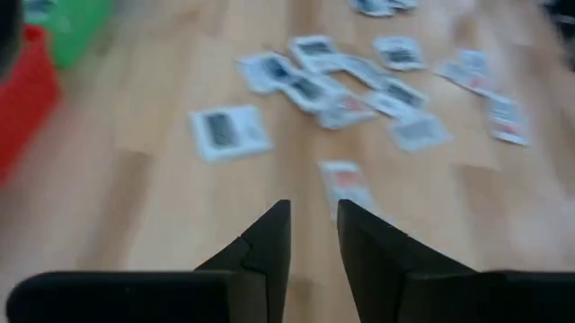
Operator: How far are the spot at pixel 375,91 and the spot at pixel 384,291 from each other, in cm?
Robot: Close to 26.8 cm.
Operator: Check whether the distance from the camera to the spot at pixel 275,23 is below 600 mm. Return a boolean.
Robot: true
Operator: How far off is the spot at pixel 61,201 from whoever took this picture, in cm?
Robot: Somewhere near 20.3 cm.
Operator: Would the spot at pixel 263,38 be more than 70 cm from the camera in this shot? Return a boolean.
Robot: false
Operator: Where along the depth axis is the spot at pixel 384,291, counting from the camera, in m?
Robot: Looks like 0.067 m.
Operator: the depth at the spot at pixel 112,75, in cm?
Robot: Its depth is about 26.2 cm.
